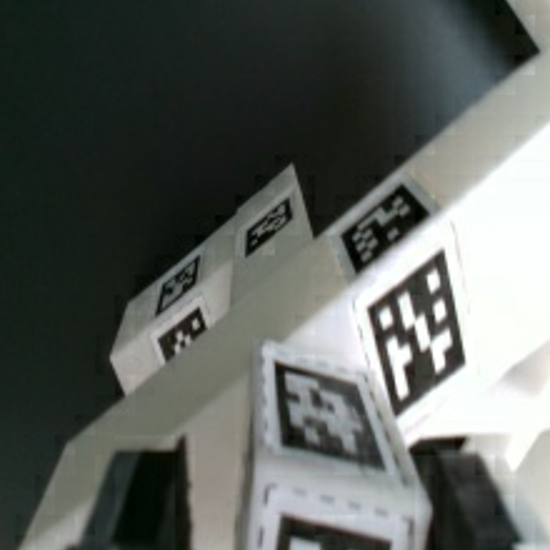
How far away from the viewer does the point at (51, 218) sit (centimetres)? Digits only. 18.7
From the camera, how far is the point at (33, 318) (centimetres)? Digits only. 19.5
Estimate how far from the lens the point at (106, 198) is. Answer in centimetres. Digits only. 18.6
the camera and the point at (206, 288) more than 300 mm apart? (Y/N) N
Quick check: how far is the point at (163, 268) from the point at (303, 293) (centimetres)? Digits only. 11.1
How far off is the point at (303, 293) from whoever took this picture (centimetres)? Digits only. 10.2
